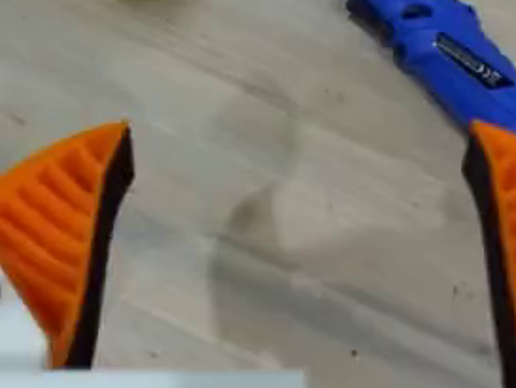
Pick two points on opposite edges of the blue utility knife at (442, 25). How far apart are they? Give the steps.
Actual span ≈ 5.5 cm
Endpoints: (399, 67), (466, 3)
Span in pixels = √((466 - 399)² + (67 - 3)²) = 93 px
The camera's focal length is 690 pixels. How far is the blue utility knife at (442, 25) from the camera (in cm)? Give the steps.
Depth = focal length × actual span / span in pixels = 690 × 5.5 / 93 = 40.8 cm
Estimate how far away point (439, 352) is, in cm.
41.5
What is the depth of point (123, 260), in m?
0.421
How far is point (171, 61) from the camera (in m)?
0.442
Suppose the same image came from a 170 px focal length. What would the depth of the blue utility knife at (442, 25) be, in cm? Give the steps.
Depth = focal length × actual span / span in pixels = 170 × 5.5 / 93 = 10.1 cm
